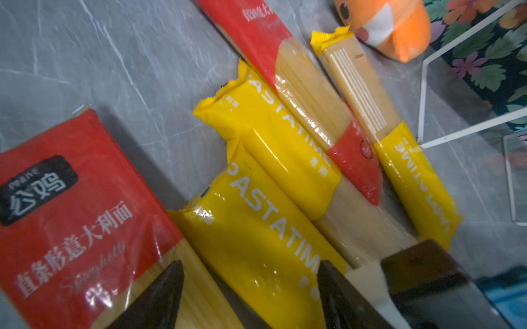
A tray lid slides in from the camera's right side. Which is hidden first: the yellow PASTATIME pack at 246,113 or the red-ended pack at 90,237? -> The yellow PASTATIME pack.
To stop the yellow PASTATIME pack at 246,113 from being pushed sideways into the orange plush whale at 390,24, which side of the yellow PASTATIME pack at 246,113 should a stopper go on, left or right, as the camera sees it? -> Right.
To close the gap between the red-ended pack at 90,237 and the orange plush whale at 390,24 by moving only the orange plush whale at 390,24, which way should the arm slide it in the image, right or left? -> Left.
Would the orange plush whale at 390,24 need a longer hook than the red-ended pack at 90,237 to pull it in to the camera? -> Yes.
